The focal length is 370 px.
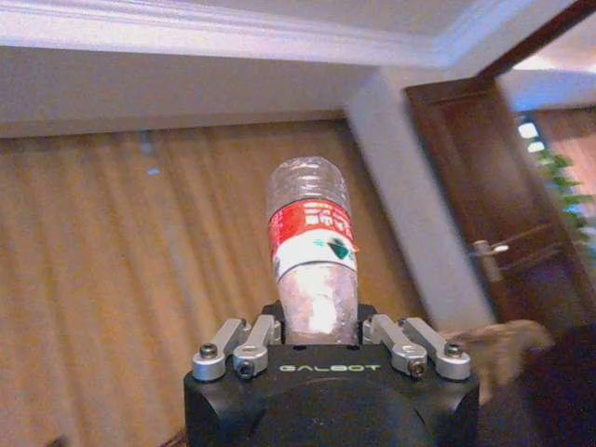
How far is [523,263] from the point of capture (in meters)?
1.822

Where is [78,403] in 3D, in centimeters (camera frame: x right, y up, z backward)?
(-83.6, -66.5, -137.5)

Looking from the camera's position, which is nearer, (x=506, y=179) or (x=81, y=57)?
(x=81, y=57)

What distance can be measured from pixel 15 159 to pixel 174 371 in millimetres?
1125

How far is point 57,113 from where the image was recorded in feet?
4.840

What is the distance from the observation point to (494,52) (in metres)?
2.036

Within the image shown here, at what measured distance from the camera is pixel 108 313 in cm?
151.6

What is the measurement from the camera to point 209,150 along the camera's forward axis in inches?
78.64

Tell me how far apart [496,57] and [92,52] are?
6.612 ft

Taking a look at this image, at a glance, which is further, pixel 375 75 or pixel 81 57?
pixel 375 75

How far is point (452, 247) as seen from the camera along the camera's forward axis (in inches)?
73.19

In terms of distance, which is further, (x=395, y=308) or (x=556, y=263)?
(x=395, y=308)

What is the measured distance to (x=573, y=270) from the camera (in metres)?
1.916

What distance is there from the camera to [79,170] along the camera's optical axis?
5.396 ft

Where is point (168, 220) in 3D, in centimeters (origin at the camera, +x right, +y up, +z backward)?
(-62.7, 3.9, -174.9)

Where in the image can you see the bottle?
(312, 247)

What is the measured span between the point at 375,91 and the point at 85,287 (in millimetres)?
1729

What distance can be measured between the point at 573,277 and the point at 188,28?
7.245 ft
